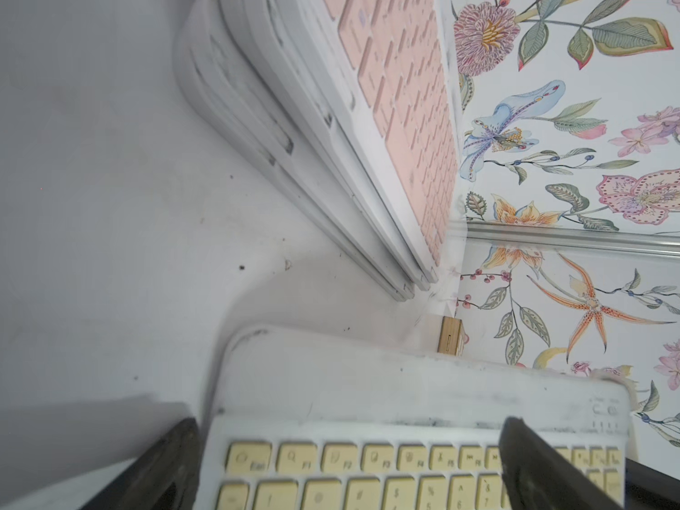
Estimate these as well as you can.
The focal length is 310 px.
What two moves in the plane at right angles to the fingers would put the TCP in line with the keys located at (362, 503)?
0.4 centimetres right / 5.2 centimetres down
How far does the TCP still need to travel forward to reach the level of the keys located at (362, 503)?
around 0.8 centimetres
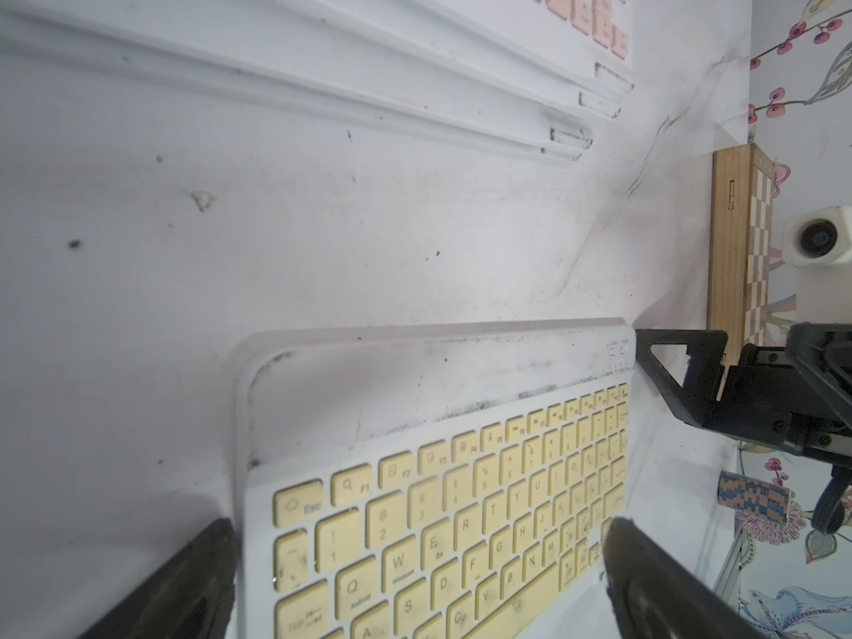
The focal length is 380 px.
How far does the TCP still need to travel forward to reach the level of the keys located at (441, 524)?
around 3.0 centimetres
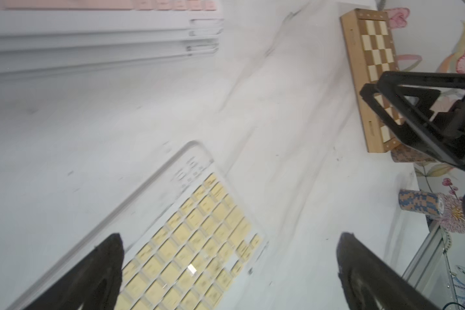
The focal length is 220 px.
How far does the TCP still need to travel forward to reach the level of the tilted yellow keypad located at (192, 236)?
around 8.5 centimetres
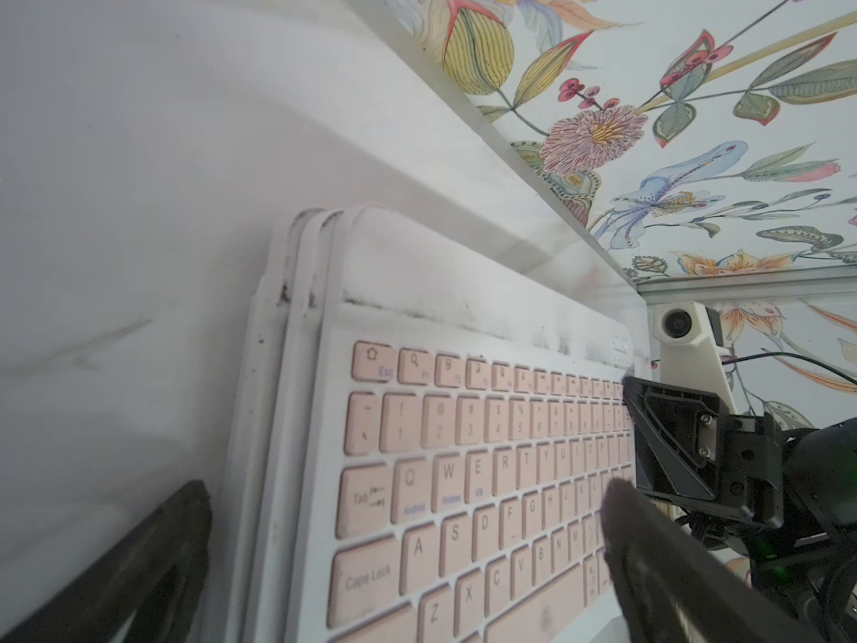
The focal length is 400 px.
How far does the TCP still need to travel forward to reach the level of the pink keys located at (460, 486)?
around 2.0 centimetres
